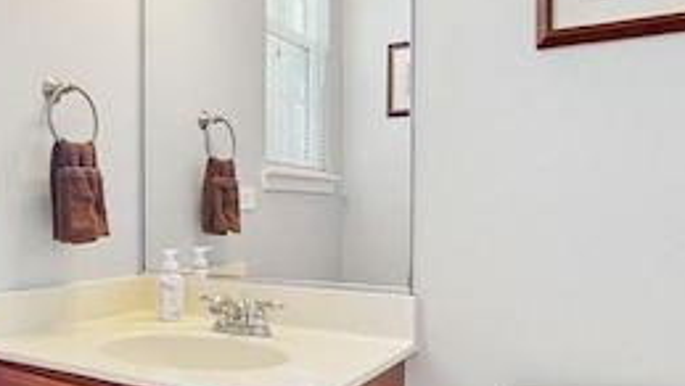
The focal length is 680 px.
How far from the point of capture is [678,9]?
144 cm

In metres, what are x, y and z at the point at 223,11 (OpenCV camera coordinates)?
(-0.35, -0.52, 1.91)

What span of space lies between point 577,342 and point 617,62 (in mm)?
577

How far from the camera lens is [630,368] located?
1469 millimetres

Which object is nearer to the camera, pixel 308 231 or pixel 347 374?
pixel 347 374

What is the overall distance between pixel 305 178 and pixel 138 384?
0.75m

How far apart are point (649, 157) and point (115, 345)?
1230mm

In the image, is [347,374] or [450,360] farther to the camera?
[450,360]

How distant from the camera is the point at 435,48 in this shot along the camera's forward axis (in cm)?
163

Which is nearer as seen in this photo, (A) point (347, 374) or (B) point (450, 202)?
(A) point (347, 374)

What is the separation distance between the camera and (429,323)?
1.62 meters

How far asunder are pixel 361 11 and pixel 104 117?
0.76 metres

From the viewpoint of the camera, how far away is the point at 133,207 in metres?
1.95

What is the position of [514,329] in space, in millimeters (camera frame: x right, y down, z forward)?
(354, 298, 1556)

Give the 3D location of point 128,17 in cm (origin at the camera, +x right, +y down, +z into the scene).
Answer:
(-65, -52, 193)

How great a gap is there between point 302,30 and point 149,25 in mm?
505

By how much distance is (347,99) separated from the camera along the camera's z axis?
1.72m

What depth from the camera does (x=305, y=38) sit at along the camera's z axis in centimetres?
179

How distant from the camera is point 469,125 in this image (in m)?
1.60

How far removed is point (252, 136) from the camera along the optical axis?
1866 mm

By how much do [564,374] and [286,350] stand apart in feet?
1.91
